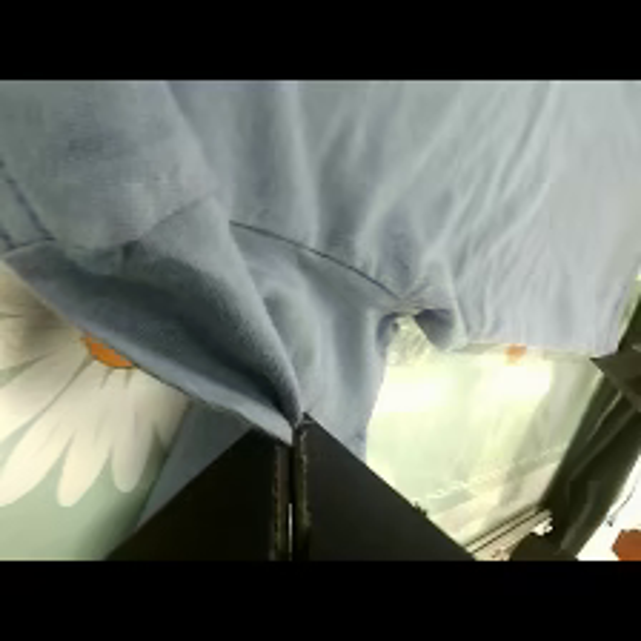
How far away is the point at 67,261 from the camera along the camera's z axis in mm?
152

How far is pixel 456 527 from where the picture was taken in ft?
1.639

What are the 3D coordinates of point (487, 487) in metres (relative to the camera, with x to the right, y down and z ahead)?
(0.142, 0.118, 0.517)

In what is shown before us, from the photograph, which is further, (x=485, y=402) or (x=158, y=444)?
(x=485, y=402)

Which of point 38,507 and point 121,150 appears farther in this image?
point 38,507

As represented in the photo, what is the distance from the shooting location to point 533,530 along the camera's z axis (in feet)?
2.229

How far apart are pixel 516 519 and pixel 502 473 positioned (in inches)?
4.92

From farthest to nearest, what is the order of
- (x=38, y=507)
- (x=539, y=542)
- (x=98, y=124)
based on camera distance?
1. (x=539, y=542)
2. (x=38, y=507)
3. (x=98, y=124)

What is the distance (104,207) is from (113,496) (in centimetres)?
10.1

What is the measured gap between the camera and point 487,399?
1.415ft

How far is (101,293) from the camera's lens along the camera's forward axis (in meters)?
0.154

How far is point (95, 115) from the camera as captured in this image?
0.144 meters

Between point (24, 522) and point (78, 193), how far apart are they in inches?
3.78

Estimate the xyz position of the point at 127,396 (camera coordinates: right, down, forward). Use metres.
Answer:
(-0.050, 0.019, 0.200)

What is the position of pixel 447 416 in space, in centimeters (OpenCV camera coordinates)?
(8.5, 4.8, 39.1)

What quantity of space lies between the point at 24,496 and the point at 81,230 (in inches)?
3.15

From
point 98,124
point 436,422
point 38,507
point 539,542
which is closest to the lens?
point 98,124

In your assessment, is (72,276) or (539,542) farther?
(539,542)

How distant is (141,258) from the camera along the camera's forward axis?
0.504ft

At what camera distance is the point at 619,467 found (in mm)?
675

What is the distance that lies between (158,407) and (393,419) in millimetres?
155

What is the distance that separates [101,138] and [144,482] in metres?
0.116

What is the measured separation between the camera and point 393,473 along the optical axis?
0.365 metres
